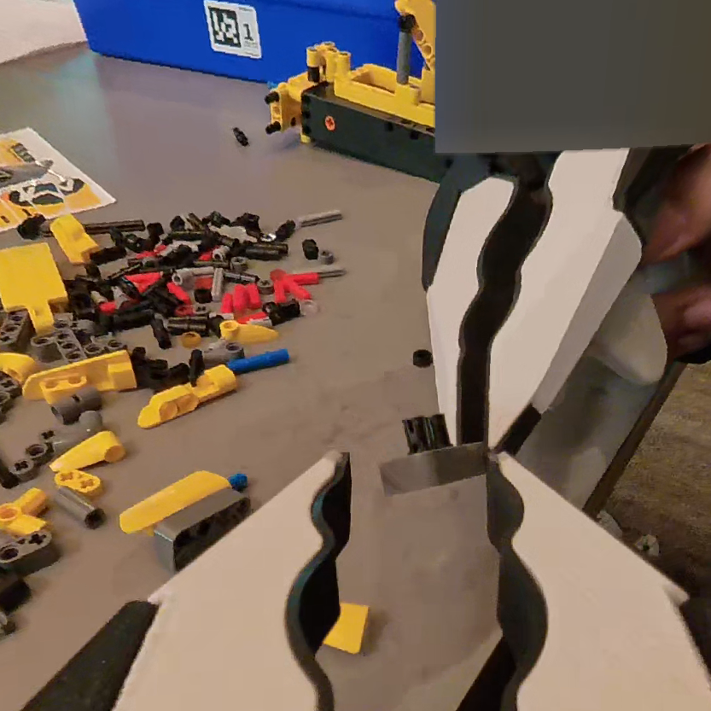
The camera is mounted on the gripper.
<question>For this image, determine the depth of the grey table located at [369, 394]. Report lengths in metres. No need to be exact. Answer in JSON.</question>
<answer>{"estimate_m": 0.27}</answer>
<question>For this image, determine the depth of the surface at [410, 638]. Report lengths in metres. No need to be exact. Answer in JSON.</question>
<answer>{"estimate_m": 0.18}</answer>
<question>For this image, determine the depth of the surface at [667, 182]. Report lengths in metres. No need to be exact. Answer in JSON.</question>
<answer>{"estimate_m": 0.18}</answer>
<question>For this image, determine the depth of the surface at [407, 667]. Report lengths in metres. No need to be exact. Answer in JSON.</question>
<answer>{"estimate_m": 0.17}</answer>
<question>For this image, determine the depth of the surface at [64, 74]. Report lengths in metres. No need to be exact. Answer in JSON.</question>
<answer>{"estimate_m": 0.59}</answer>
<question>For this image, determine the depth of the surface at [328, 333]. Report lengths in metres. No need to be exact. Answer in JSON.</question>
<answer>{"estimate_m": 0.31}</answer>
